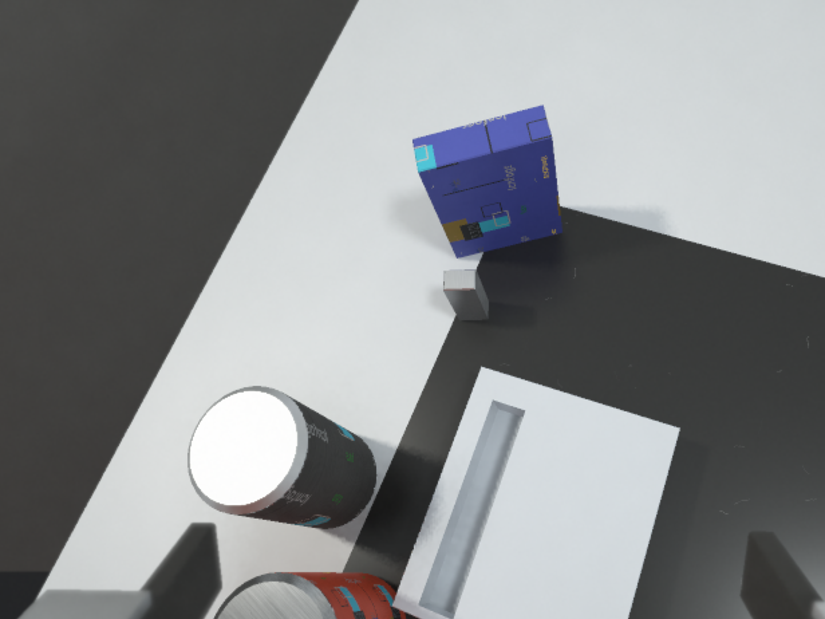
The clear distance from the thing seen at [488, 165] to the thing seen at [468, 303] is 0.04 m.
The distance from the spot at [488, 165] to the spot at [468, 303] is 0.10 m.
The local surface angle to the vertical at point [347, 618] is 0°.
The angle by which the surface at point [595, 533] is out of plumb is 90°.
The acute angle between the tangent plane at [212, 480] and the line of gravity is 90°.
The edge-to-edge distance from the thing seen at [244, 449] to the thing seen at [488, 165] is 0.15 m.
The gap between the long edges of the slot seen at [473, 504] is 0.02 m.
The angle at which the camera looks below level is 63°.
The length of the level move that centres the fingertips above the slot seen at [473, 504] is 0.06 m.
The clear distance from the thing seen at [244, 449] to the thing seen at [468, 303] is 0.11 m.
